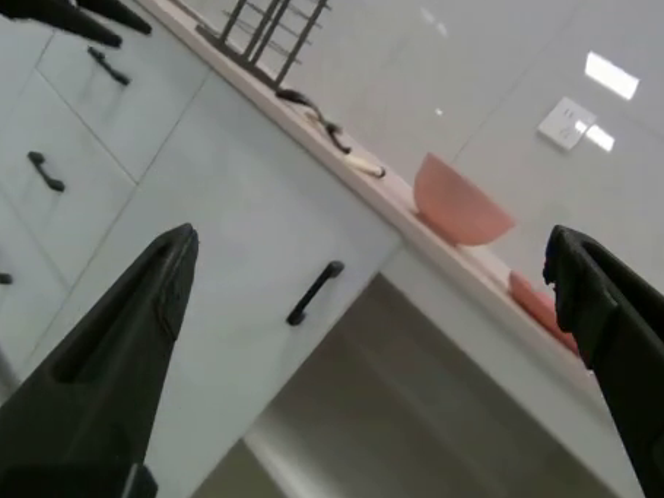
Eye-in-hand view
In camera coordinates, the bowl at (463, 200) has a depth of 54.5 cm.
The range from the camera to the spot at (604, 450) is 42.8 cm.
Seen from the camera, of the spot at (426, 267) and the spot at (280, 107) the further one is the spot at (280, 107).
In this image, the depth of the spot at (637, 240) is roughly 93.8 cm.
